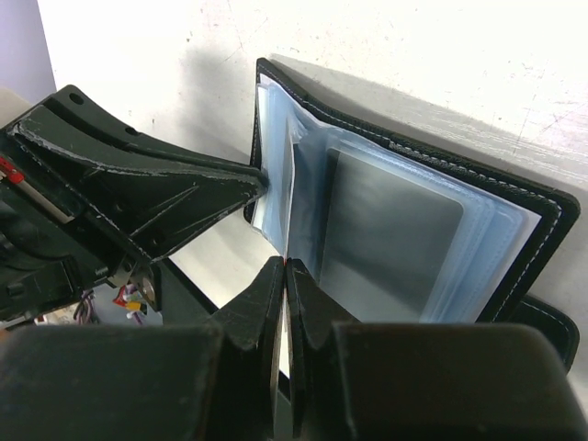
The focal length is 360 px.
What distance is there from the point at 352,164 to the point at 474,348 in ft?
0.453

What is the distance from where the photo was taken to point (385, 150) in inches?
5.84

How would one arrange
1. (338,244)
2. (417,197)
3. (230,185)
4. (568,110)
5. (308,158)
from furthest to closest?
(230,185), (338,244), (308,158), (417,197), (568,110)

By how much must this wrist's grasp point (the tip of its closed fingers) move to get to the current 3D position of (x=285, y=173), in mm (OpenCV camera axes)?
(0, -42, 32)

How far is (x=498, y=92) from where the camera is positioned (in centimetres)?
11.8

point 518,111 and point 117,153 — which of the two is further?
point 117,153

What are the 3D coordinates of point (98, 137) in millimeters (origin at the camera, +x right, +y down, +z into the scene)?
(-106, -45, 197)

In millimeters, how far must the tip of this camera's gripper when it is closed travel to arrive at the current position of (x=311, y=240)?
39

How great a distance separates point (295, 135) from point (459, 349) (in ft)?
0.462

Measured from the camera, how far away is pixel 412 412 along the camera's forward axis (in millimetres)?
29

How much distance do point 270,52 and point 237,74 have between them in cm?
3.3

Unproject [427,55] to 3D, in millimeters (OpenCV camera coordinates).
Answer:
(50, -60, 132)

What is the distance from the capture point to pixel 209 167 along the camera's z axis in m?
0.205

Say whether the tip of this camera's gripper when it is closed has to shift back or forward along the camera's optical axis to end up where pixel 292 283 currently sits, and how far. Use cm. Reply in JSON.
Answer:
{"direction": "back", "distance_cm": 3.6}

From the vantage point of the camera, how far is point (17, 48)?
1.775 ft

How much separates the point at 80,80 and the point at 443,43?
0.467 metres

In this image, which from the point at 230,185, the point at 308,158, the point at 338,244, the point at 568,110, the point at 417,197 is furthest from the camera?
the point at 230,185

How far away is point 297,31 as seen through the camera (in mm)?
174

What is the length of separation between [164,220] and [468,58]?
0.171m

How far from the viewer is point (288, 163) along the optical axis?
17.2 cm

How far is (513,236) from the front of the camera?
0.387 ft

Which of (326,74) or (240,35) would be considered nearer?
(326,74)

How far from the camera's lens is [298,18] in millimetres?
172

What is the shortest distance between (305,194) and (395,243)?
47 mm

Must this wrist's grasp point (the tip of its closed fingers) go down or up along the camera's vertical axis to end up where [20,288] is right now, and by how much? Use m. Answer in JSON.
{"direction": "down", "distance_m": 0.023}

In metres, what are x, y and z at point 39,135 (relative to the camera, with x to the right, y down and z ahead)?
(-0.119, -0.039, 0.168)
